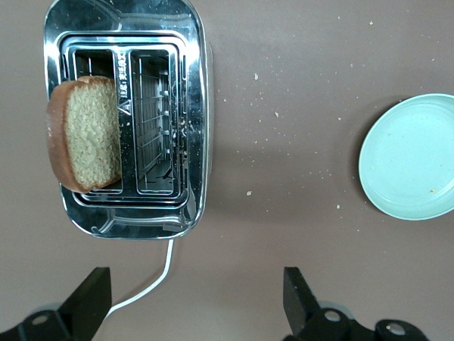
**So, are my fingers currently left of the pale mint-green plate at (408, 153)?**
Yep.

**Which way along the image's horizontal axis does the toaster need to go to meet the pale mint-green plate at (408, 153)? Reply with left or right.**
Right.

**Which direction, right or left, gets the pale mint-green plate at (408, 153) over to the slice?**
Left.

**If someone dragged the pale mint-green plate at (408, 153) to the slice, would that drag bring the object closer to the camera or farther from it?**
Closer.

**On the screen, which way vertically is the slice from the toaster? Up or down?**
Down.

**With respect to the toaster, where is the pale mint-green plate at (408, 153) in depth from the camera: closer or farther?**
Farther.

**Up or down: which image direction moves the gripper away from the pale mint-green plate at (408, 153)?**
Down.

